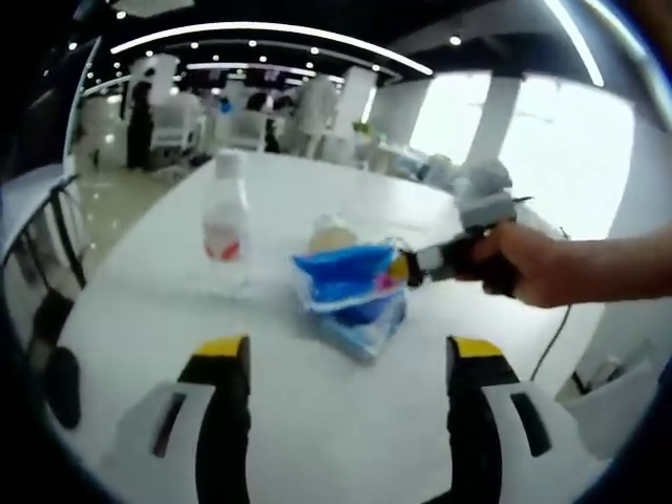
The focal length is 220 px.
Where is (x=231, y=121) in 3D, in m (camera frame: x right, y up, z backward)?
(-1.255, 1.401, -1.974)

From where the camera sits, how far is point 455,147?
120.77 inches

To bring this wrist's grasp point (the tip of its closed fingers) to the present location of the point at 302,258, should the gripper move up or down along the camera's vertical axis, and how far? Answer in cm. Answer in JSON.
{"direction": "up", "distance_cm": 3.6}

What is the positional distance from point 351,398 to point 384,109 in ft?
20.659

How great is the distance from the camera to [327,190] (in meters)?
0.683

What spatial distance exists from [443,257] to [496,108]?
131.67 inches

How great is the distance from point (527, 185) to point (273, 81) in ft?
11.362

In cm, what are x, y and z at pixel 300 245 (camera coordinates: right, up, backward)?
(-7.6, 0.3, -39.1)

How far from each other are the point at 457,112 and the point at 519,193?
1892mm

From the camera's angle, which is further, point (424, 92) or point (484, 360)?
point (424, 92)

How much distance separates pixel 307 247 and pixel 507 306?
17.97 inches

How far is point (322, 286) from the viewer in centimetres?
26.8

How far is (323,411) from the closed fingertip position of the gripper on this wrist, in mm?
113

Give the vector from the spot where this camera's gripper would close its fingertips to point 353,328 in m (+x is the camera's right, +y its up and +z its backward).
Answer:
(0.014, -0.047, -0.129)

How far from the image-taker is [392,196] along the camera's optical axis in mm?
830

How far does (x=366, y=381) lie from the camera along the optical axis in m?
0.205

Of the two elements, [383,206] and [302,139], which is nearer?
[383,206]

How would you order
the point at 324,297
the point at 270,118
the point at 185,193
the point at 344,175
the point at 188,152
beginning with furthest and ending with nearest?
the point at 270,118
the point at 188,152
the point at 344,175
the point at 185,193
the point at 324,297

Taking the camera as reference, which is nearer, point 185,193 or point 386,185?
point 185,193

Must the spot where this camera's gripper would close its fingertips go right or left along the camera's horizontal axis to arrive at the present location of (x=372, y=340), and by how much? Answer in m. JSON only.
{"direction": "right", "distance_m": 0.036}

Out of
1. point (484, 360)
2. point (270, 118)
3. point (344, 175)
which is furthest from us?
point (270, 118)

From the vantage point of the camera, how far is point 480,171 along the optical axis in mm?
191

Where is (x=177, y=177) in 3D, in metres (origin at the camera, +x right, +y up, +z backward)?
(-2.099, 0.869, -2.148)

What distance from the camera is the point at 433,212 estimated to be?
0.816 meters

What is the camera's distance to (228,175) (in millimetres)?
181

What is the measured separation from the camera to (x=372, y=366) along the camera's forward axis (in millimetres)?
223

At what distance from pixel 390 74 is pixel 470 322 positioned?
19.126 ft
